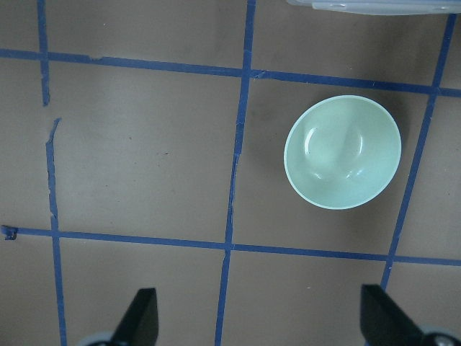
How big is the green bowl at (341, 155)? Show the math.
Physical size ≈ 13.3 cm
Edges: (284, 152), (400, 152)
Size in the image = 400 − 284 = 116 px
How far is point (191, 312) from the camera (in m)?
0.517
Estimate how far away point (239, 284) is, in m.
0.502
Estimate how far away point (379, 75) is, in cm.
41.5
